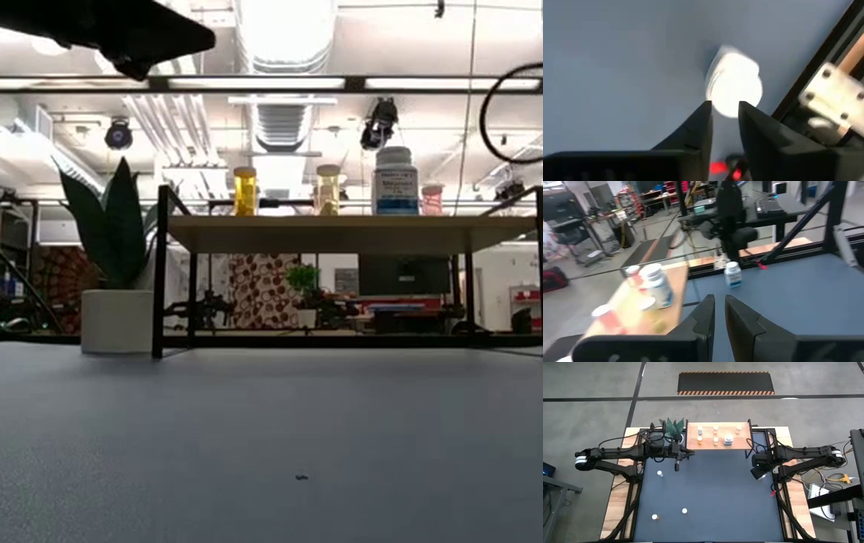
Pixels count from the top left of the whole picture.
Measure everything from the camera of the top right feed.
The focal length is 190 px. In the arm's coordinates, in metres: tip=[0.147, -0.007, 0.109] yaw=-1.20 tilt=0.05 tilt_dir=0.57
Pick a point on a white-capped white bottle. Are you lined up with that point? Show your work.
White-capped white bottle: pixel (733, 86)
Spot straight below the gripper: (726, 89)
Gap right in the image ≈ 0.005 m
Gap up in the image ≈ 0.002 m
Image right, in the arm's axes = (cos(yaw), sin(yaw)) = (cos(-1.20), sin(-1.20)) = (0.362, -0.932)
Image up, in the arm's axes = (-sin(yaw), cos(yaw)) = (0.932, 0.362)
Move = gap right × image right + gap up × image up = 0.005 × (0.362, -0.932) + 0.002 × (0.932, 0.362) = (0.004, -0.004) m
New position = tip + move = (0.147, -0.007) + (0.004, -0.004) = (0.151, -0.011) m
Length of the move = √(0.004² + (-0.004)²) = 0.006 m
Lined up (within 0.02 m)? 0.006 < 0.02, so yes
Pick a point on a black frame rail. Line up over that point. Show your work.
Black frame rail: pixel (830, 57)
Spot straight below the gripper: (726, 89)
Gap right in the image ≈ 0.120 m
Gap up in the image ≈ 0.009 m
Image right, in the arm's axes = (cos(yaw), sin(yaw)) = (cos(-1.20), sin(-1.20)) = (0.362, -0.932)
Image up, in the arm's axes = (-sin(yaw), cos(yaw)) = (0.932, 0.362)
Move = gap right × image right + gap up × image up = 0.120 × (0.362, -0.932) + 0.009 × (0.932, 0.362) = (0.052, -0.109) m
New position = tip + move = (0.147, -0.007) + (0.052, -0.109) = (0.199, -0.116) m
Length of the move = √(0.052² + (-0.109)²) = 0.121 m
Lined up already (within 0.02 m)? 0.121 ≥ 0.02, so no
